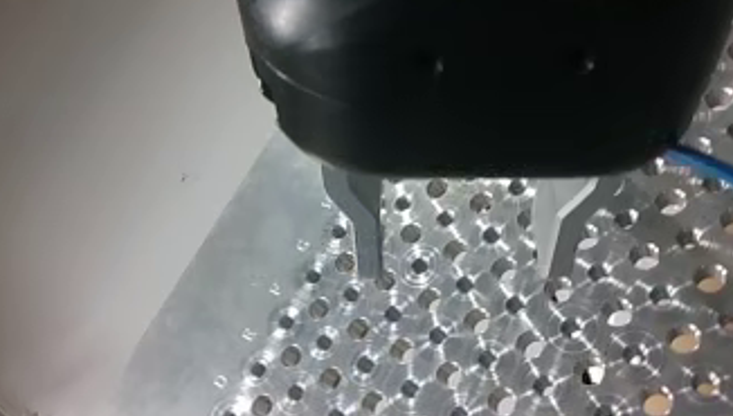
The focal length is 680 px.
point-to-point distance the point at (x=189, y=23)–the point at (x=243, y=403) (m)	1.490
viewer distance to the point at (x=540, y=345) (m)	0.212
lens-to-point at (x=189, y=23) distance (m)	1.614
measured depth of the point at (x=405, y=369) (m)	0.229
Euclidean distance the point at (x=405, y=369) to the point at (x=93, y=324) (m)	1.204
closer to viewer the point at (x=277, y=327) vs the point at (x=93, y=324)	point at (x=277, y=327)
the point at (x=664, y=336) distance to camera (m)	0.196
